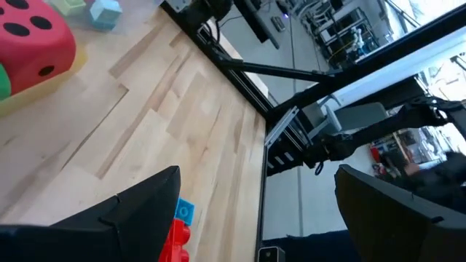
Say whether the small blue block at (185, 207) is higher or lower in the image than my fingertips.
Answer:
Lower.
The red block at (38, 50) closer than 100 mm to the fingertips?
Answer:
No.
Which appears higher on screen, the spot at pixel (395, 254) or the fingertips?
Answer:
The fingertips.
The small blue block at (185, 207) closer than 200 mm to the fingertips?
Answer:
No.
